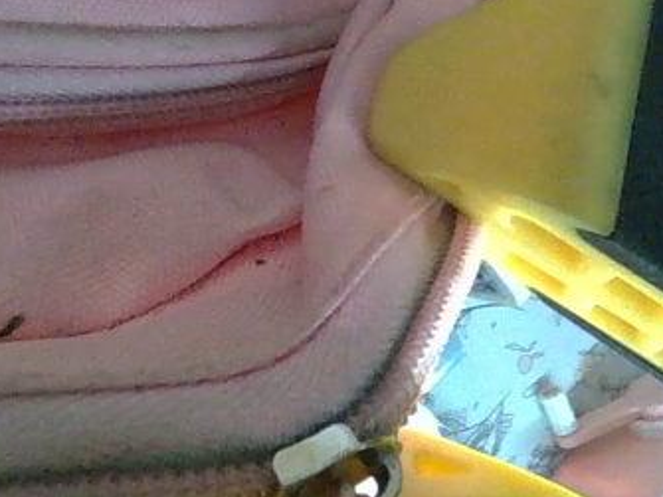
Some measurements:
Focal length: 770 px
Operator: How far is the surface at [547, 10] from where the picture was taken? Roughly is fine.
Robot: 3 inches from the camera.
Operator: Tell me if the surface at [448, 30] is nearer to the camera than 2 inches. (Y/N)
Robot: N
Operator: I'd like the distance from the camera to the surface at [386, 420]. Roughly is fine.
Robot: About 3 inches.
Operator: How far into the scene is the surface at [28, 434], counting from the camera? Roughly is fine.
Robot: About 3 inches from the camera.
